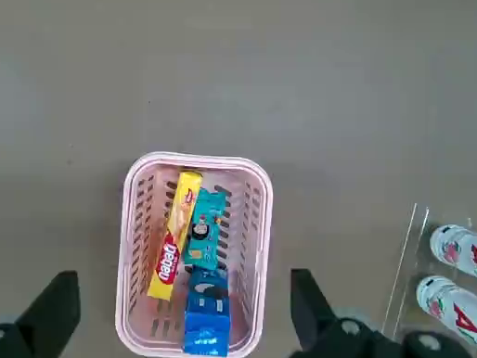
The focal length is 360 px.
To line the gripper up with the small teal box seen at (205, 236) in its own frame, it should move 0.2 cm right and 14.5 cm down.
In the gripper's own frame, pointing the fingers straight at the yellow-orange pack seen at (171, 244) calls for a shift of 4.8 cm left and 13.6 cm down.
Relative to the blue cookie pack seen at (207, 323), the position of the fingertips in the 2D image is higher.
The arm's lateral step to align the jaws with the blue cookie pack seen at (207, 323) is 0.6 cm right.
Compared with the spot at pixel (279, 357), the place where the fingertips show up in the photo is higher.
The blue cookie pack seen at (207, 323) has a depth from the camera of 45.4 cm.
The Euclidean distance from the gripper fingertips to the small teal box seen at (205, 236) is 44.9 cm.
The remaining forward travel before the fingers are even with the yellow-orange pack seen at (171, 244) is 36.5 cm.
